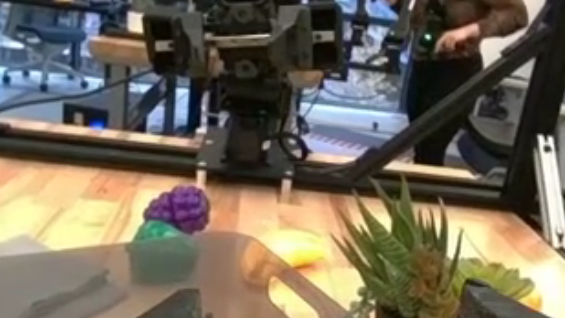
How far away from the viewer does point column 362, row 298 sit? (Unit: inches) Its depth is about 17.1 in.
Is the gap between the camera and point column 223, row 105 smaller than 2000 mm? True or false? true
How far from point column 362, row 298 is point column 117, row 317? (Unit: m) About 0.177 m, straight-line.
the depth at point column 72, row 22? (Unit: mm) About 4444 mm.
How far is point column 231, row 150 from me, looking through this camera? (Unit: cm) Roughly 75.8 cm from the viewpoint.
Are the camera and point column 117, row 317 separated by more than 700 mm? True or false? false
